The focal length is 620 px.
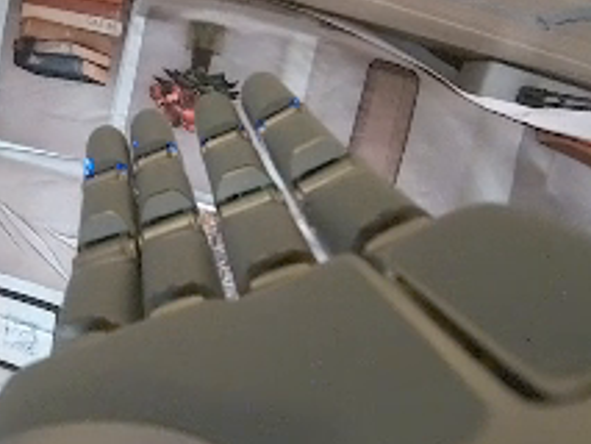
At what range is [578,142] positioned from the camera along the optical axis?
71.5 cm

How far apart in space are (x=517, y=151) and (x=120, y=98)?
40.5 cm

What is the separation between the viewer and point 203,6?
0.661 m

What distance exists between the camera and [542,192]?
2.355ft

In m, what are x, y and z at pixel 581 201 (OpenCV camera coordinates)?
(0.265, -0.024, 0.734)

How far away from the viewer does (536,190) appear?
71.5 cm

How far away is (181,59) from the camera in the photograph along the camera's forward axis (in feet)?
2.193

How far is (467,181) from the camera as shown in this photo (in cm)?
69.4

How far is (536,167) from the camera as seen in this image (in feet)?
2.339

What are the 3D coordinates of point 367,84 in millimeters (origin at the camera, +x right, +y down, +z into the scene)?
(67, -132, 684)

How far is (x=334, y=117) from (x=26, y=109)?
0.347 meters

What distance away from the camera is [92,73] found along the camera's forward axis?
2.185ft

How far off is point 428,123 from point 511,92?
0.076 m

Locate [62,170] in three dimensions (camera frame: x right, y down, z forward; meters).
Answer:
(-0.270, -0.053, 0.685)

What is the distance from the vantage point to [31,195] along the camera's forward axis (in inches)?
27.11
